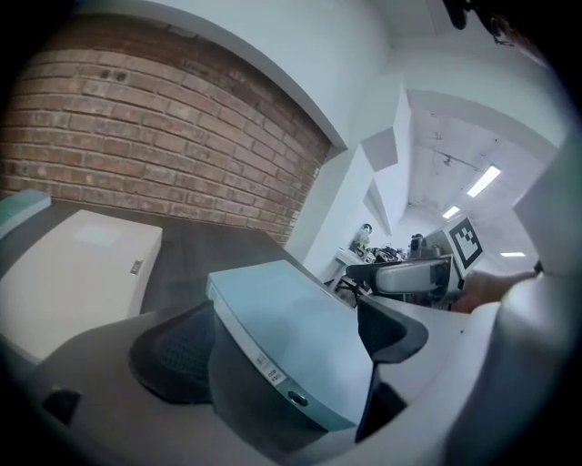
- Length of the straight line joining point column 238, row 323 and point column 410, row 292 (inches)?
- 8.5 in
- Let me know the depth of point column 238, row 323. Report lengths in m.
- 0.174 m
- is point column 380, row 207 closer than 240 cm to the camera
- yes
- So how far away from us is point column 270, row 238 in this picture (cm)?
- 72.2 cm
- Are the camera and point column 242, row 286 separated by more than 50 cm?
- no
